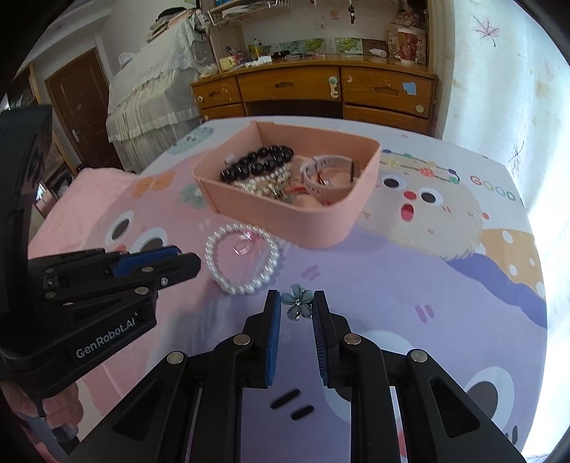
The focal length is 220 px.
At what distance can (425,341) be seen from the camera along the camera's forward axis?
0.122 metres

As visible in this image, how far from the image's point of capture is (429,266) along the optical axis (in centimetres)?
15.5

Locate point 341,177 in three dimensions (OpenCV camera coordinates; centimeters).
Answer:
(5.1, -7.5, 23.2)

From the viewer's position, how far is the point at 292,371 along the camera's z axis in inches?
5.01

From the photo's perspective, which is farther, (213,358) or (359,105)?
(359,105)

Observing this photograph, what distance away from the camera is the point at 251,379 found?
61mm

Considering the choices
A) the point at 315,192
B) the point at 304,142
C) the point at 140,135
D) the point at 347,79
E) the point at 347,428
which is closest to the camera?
the point at 347,428

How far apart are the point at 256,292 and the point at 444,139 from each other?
511 mm

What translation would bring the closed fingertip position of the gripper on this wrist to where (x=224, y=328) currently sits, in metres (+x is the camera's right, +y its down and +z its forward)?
(-0.055, 0.026, 0.022)

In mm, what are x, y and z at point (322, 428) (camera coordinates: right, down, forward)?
(17, 114, 101)

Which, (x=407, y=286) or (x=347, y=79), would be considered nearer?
(x=407, y=286)

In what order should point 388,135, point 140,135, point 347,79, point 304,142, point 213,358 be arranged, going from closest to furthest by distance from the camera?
point 213,358
point 304,142
point 388,135
point 347,79
point 140,135

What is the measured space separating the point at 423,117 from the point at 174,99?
4.153 feet

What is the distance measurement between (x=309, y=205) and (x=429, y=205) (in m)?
0.127

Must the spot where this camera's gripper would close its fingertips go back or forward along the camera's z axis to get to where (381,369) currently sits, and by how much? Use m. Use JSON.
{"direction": "back", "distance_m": 0.073}

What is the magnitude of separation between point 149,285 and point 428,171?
297 mm

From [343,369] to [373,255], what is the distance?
0.402 ft

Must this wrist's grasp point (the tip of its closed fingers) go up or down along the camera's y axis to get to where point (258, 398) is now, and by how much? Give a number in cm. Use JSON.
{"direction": "down", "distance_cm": 6.5}

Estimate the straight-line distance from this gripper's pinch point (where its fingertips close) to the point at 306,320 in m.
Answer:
0.025

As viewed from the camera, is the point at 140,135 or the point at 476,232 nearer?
the point at 476,232

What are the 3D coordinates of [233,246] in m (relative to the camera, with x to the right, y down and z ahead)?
(-0.058, 0.001, 0.198)

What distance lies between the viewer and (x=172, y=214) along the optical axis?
9.62 inches

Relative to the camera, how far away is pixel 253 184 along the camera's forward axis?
214mm

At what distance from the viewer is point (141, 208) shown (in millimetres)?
273

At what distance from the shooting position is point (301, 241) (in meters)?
0.181

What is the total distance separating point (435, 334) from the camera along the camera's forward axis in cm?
12.3
